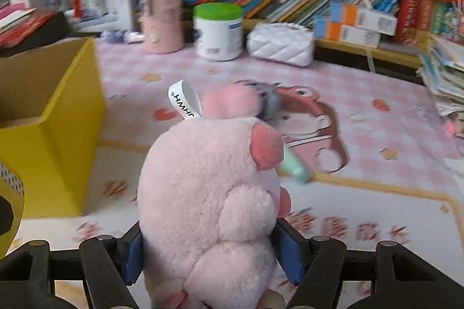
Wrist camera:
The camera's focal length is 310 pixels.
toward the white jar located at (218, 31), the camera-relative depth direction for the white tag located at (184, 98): farther
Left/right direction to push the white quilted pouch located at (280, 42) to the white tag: left.
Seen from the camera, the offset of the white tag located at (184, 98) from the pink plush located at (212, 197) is 12 millimetres left, 40 millimetres up and 25 millimetres forward.
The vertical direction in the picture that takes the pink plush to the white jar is up.
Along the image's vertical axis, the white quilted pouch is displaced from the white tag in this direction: up.
